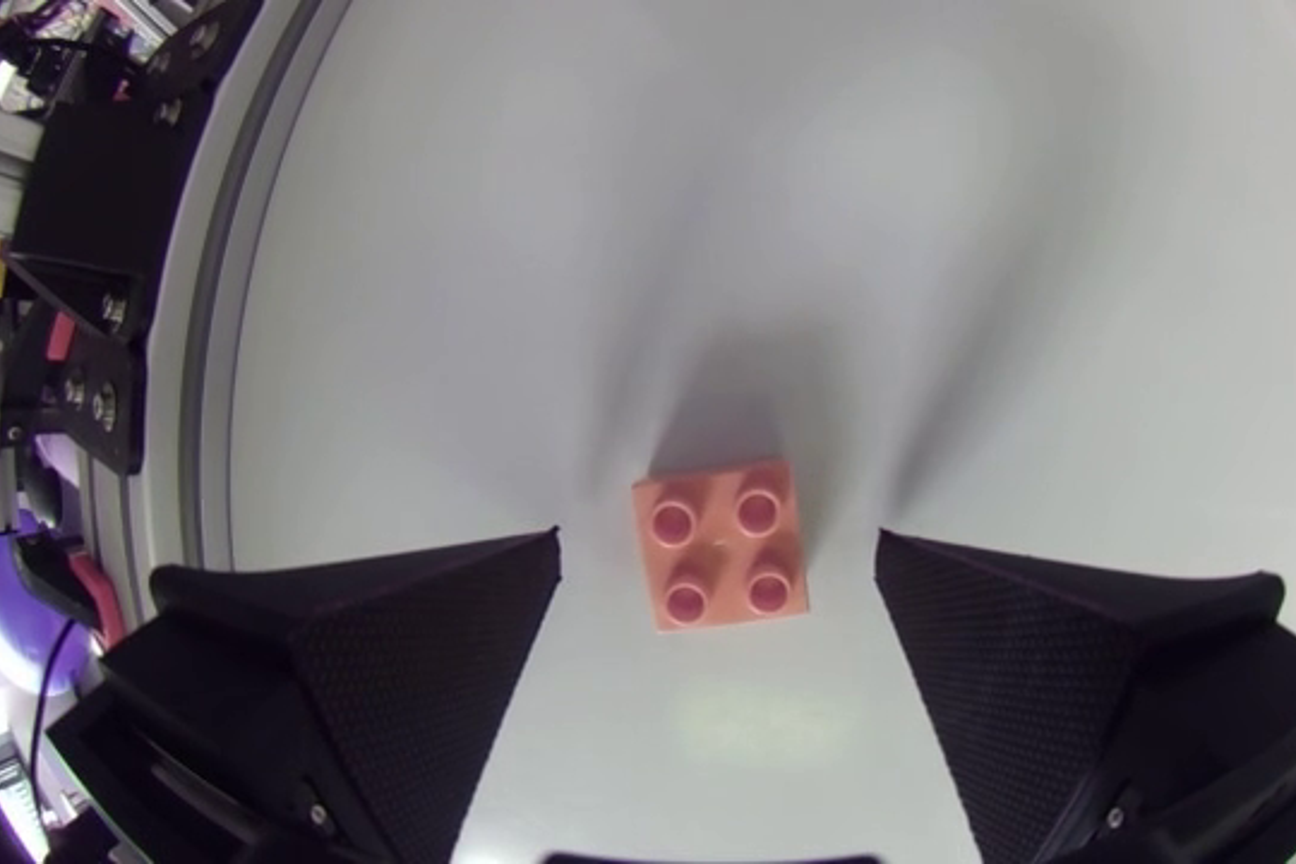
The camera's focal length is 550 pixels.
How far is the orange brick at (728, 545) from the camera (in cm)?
10.9
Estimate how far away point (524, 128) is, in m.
0.124
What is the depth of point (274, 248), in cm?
12.5
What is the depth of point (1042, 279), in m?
0.121
